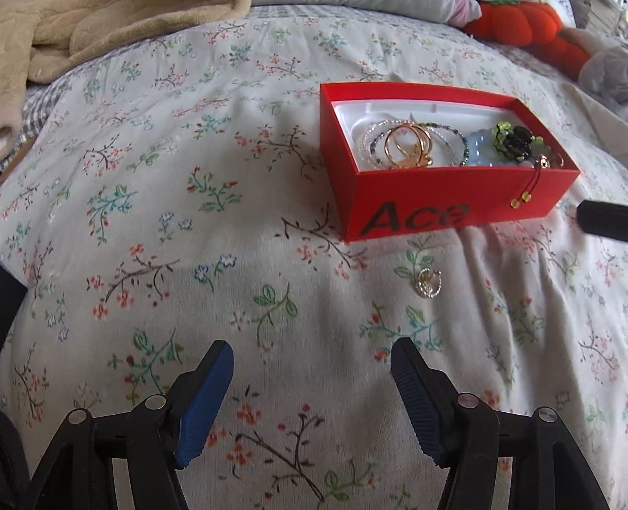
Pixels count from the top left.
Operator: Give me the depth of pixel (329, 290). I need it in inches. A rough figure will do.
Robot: 6 inches
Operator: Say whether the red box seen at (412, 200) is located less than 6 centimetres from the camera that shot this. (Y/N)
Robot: N
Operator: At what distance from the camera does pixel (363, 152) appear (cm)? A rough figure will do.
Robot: 16 centimetres
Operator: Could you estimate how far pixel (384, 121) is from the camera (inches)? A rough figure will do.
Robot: 7 inches
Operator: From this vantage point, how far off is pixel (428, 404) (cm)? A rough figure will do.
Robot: 7 centimetres
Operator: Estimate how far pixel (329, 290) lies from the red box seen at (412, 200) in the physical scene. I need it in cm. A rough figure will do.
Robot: 7 centimetres
